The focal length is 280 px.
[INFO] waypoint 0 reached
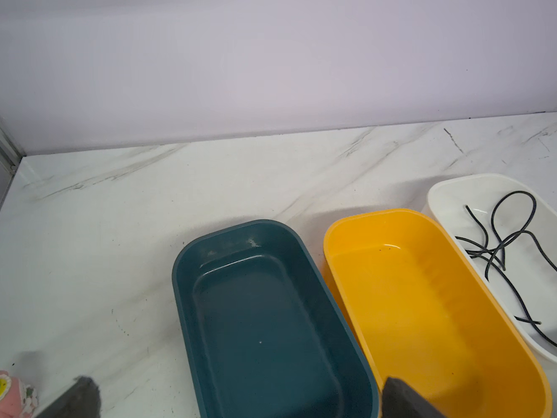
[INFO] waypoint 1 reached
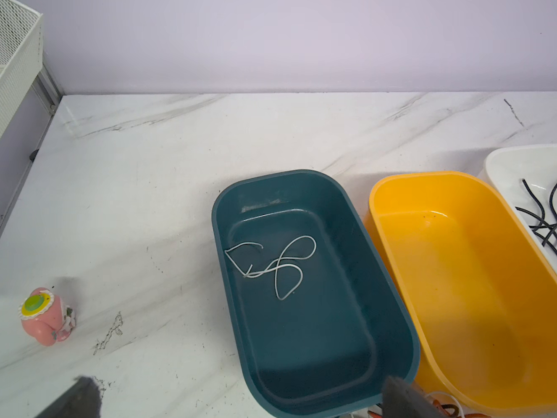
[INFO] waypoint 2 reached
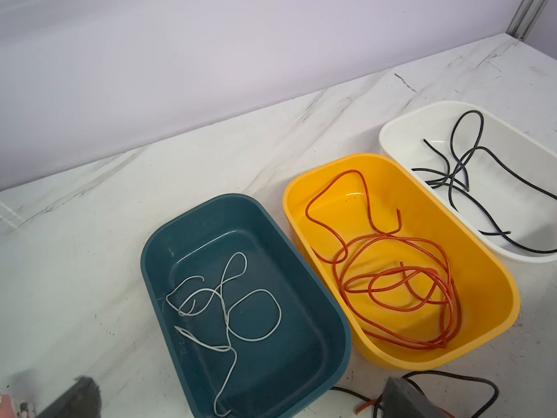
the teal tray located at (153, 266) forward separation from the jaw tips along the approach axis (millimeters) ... 239
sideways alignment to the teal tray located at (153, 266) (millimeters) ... left: 108
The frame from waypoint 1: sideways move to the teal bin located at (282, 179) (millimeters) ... right: 53
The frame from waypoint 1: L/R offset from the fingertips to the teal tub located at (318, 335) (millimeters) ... right: 87
